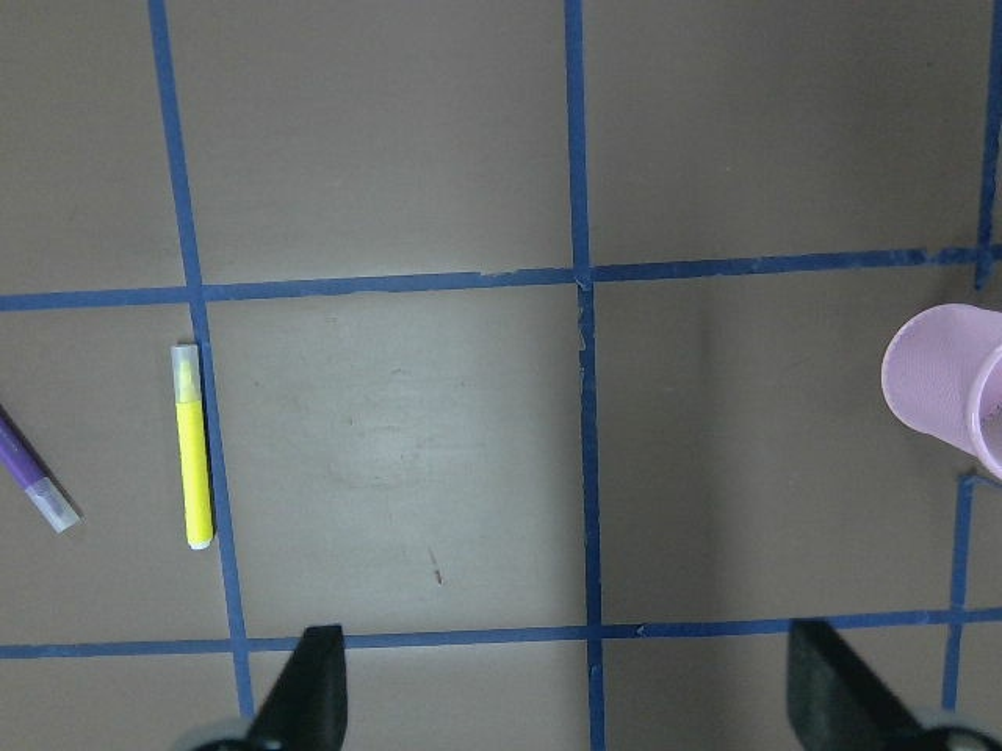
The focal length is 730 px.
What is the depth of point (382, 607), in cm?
49.0
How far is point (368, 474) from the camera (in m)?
0.473
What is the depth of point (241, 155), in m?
0.437
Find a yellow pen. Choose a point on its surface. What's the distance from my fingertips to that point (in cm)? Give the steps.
Where the fingertips would meet: pixel (561, 638), depth ≈ 16.0 cm
Yellow pen: pixel (185, 352), depth ≈ 45.2 cm
Forward = object depth - fingertip depth = 45.2 - 16.0 = 29.2 cm
Right of the fingertips ≈ -21.2 cm
Down from the fingertips ≈ -7.3 cm
Distance = √(forward² + right² + down²) = √(29.2² + (-21.2)² + (-7.3)²) = 36.8 cm
